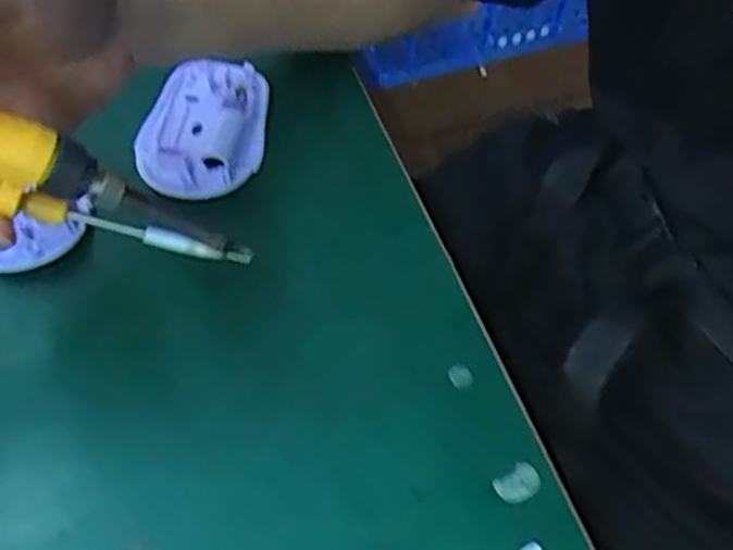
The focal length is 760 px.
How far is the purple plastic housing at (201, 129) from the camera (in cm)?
40.4
